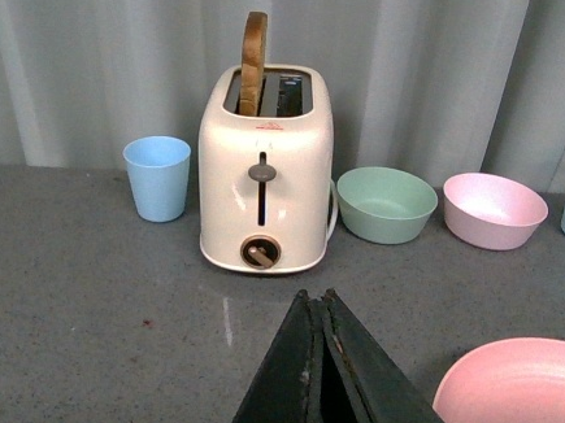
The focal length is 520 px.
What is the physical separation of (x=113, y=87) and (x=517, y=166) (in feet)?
1.842

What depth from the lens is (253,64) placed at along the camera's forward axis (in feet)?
1.649

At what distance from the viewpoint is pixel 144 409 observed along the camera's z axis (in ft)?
1.334

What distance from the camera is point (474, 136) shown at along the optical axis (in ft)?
2.264

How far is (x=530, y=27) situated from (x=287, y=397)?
697mm

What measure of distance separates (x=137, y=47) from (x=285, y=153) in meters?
0.282

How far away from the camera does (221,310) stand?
508 millimetres

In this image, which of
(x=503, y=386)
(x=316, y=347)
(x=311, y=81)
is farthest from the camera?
(x=311, y=81)

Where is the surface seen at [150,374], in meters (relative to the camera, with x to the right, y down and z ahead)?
(-0.112, 0.138, 0.436)

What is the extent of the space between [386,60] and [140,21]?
0.993 feet

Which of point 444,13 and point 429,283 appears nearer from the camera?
point 429,283

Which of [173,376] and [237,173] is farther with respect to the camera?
[237,173]

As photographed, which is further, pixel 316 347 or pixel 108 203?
pixel 108 203

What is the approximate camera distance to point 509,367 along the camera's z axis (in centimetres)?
44.1

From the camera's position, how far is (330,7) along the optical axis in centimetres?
64.1

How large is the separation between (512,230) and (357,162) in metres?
0.220

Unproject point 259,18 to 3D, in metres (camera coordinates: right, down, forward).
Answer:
(-0.024, -0.193, 0.512)

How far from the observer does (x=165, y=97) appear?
2.198ft

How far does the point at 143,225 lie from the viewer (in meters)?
0.626

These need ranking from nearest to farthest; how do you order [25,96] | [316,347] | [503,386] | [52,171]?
[316,347], [503,386], [25,96], [52,171]

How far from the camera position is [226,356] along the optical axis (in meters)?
0.459

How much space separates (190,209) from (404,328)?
30.4 cm

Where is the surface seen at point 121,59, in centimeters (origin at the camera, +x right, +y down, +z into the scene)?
(-20.3, -19.2, 64.0)
